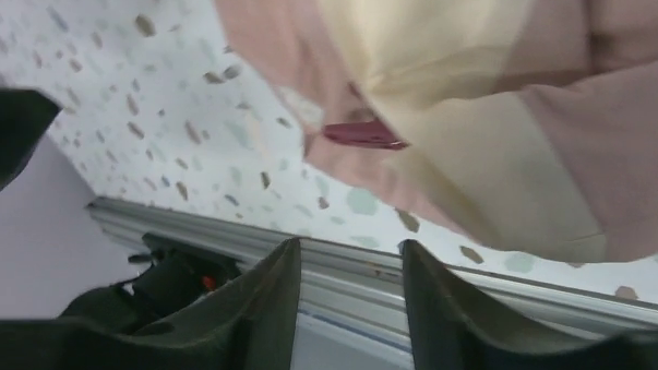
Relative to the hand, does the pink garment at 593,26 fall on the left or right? right
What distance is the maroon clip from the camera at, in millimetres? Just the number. 167
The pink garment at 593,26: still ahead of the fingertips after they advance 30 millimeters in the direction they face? Yes.
